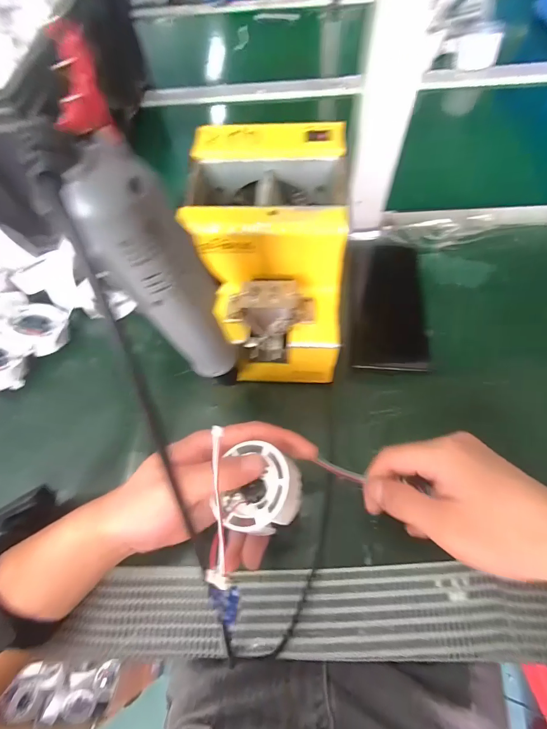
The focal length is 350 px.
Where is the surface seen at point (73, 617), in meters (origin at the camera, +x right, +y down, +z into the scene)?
(-0.144, 0.182, 0.256)

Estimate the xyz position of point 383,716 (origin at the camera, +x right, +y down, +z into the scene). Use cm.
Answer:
(10.6, 34.1, 34.3)

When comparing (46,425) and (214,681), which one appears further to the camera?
(214,681)

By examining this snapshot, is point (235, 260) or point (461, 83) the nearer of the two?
point (235, 260)

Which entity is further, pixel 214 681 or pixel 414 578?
pixel 214 681

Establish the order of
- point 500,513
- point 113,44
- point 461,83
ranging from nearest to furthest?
point 500,513
point 113,44
point 461,83

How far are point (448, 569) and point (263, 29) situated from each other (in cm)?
103.8

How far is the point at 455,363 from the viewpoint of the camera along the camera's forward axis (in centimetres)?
36.4

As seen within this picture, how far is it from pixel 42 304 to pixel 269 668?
461mm

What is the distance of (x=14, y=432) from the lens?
0.349m

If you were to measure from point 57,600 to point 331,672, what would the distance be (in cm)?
28.5

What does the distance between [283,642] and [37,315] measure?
0.387 meters

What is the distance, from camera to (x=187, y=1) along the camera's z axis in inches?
31.14

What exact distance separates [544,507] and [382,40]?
0.344 m

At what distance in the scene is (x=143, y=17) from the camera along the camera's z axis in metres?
0.779

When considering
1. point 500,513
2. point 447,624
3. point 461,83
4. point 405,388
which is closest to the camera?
point 500,513

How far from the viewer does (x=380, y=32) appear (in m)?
0.268

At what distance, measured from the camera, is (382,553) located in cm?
27.8

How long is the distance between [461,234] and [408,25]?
0.219 metres

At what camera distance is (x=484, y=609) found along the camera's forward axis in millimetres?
258

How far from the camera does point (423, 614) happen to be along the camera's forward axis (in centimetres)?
26.3

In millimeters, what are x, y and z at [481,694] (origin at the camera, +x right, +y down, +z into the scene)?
(216, 343, 369)

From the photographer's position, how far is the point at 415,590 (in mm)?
268
